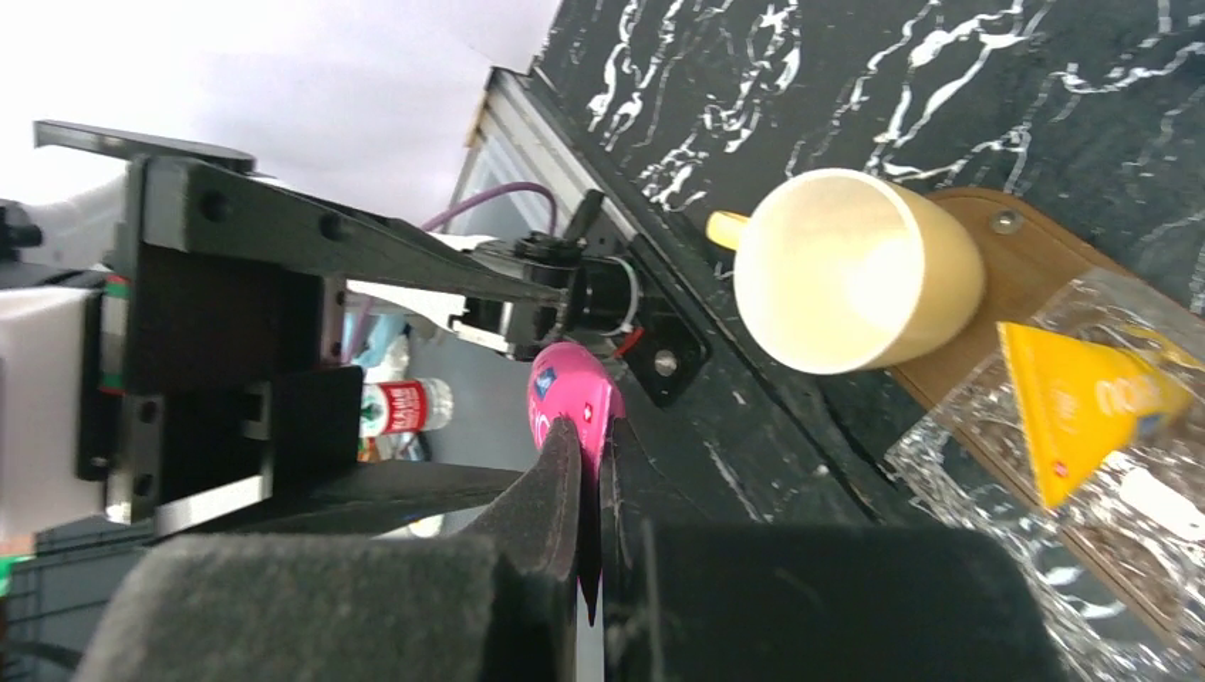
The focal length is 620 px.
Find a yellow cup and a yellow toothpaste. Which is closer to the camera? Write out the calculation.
Yellow cup: at (860, 262), depth ≈ 26.8 cm
Yellow toothpaste: at (1097, 397), depth ≈ 16.5 cm
Comparison: 16.5 < 26.8
Answer: yellow toothpaste
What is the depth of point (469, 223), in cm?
73.4
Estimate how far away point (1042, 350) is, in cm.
15.7
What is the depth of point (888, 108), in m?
0.349
